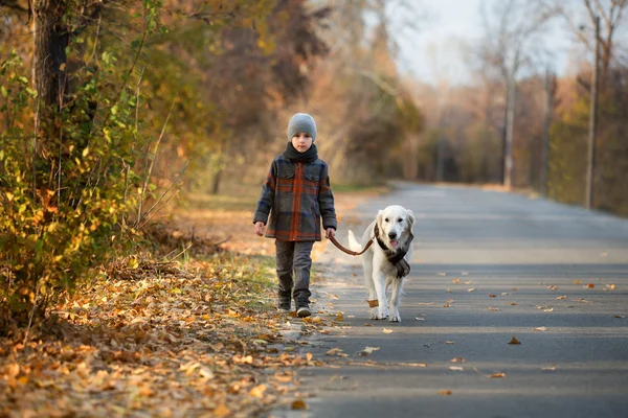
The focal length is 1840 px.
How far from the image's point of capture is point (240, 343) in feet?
48.0

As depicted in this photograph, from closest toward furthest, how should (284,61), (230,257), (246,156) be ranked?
(230,257)
(284,61)
(246,156)

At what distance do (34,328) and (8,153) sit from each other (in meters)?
1.78

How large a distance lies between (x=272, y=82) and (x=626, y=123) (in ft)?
45.7

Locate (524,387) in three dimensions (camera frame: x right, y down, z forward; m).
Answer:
(1.41, 1.19, 12.30)

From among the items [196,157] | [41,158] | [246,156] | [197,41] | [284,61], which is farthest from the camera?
[246,156]

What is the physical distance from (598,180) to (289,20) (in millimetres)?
16026

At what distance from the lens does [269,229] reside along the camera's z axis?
59.5 ft

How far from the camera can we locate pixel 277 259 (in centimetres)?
1834

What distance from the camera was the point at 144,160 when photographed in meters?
22.7

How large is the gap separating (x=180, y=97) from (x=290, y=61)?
21740 mm

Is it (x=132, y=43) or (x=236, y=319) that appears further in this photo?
(x=132, y=43)

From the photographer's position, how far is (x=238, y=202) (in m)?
62.2

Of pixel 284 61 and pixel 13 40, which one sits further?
pixel 284 61

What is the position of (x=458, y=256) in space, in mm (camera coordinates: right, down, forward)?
(2445, 803, 31078)

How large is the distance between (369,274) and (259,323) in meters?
2.26

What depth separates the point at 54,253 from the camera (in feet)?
46.6

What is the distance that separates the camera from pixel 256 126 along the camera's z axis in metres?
69.9

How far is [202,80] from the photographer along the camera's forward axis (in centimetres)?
5203

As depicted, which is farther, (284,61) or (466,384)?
(284,61)

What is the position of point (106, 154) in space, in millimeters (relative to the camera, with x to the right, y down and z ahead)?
(-1689, -447, 14984)

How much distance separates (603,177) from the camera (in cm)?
6781

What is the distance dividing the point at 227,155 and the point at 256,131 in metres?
2.93
